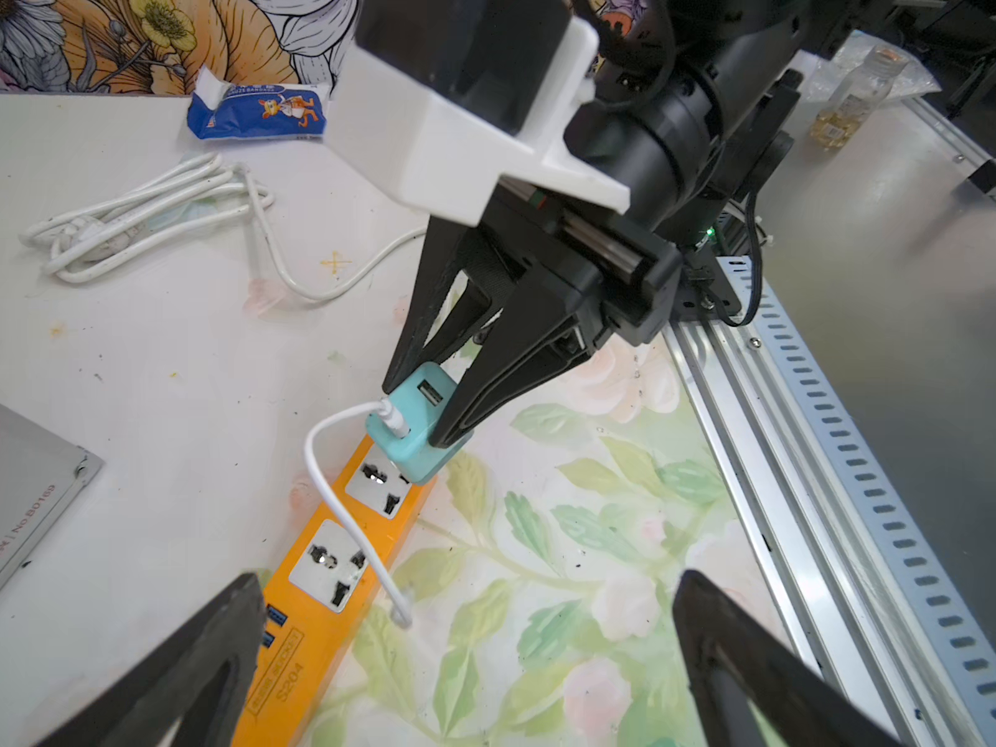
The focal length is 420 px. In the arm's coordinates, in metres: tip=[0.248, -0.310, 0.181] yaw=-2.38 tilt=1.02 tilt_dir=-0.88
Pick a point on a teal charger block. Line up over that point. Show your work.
Teal charger block: pixel (416, 421)
Spot straight below the gripper: (443, 622)
Offset right in the picture ≈ -0.017 m
Offset up in the picture ≈ 0.062 m
Picture right, in the arm's axes = (cos(yaw), sin(yaw)) = (cos(-2.38), sin(-2.38)) = (-0.724, -0.690)
Picture up, in the arm's axes = (-sin(yaw), cos(yaw)) = (0.690, -0.724)
Move = offset right · picture right + offset up · picture up = -0.017 · (-0.724, -0.690) + 0.062 · (0.690, -0.724) = (0.055, -0.033) m
Goal = tip + move = (0.248, -0.310) + (0.055, -0.033) = (0.303, -0.343) m
Length of the move = √(0.055² + (-0.033)²) = 0.064 m
Lined up to begin with (within 0.02 m)? 0.064 ≥ 0.02, so no
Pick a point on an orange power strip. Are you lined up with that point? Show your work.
Orange power strip: pixel (317, 602)
Spot straight below the gripper: (443, 622)
Offset right in the picture ≈ -0.067 m
Offset up in the picture ≈ 0.008 m
Picture right, in the arm's axes = (cos(yaw), sin(yaw)) = (cos(-2.38), sin(-2.38)) = (-0.724, -0.690)
Picture up, in the arm's axes = (-sin(yaw), cos(yaw)) = (0.690, -0.724)
Move = offset right · picture right + offset up · picture up = -0.067 · (-0.724, -0.690) + 0.008 · (0.690, -0.724) = (0.054, 0.040) m
Goal = tip + move = (0.248, -0.310) + (0.054, 0.040) = (0.302, -0.270) m
Length of the move = √(0.054² + 0.040²) = 0.067 m
Lined up (within 0.02 m)? 0.067 ≥ 0.02, so no
